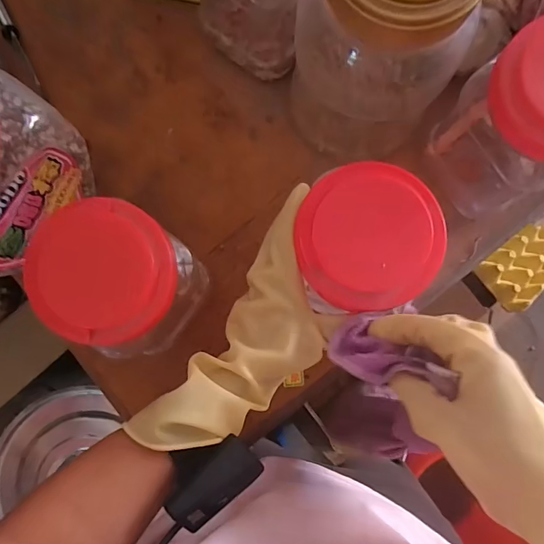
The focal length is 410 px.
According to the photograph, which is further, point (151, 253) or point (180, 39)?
point (180, 39)

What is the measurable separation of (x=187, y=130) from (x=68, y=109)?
136 mm

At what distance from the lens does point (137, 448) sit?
0.289 meters

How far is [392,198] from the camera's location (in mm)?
325

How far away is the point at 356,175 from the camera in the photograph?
1.075 ft

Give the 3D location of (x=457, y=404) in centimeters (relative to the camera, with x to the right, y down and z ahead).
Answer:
(11.7, 8.4, 25.5)

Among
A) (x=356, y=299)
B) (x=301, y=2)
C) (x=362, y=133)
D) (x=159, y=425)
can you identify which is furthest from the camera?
(x=362, y=133)

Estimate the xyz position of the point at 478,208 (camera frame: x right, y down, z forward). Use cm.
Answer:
(22.8, -6.8, 47.3)

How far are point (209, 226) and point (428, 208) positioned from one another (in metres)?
0.247

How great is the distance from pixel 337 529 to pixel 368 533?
0.075ft

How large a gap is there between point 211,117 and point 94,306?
0.284m

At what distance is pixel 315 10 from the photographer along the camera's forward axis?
36.9 centimetres

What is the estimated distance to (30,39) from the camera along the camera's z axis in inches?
20.13

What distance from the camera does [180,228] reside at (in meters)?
0.476

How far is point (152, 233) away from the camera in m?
0.327

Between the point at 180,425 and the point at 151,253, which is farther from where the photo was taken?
the point at 151,253

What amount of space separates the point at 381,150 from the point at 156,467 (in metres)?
0.399

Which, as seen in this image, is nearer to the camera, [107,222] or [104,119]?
[107,222]

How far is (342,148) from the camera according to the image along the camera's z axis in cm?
49.3

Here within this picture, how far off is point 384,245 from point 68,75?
424 mm

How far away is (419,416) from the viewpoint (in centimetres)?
26.6

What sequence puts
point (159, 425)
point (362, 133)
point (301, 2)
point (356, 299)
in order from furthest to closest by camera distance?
1. point (362, 133)
2. point (301, 2)
3. point (356, 299)
4. point (159, 425)

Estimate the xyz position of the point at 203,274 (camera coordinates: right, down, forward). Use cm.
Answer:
(-7.5, 0.4, 44.9)
